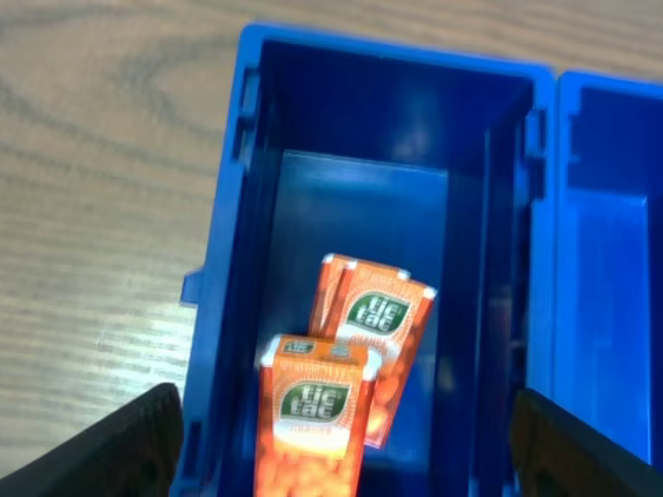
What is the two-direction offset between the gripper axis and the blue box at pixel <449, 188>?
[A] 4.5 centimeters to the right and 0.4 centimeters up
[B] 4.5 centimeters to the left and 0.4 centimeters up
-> A
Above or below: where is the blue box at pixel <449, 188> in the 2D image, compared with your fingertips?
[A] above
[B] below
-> A
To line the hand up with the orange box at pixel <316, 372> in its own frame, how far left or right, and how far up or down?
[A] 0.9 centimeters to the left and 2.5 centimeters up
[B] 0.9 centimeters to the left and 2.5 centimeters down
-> B
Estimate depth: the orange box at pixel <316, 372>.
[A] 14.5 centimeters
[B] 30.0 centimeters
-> A
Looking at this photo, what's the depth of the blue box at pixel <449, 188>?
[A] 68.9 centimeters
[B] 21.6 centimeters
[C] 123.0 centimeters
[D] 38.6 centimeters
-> B
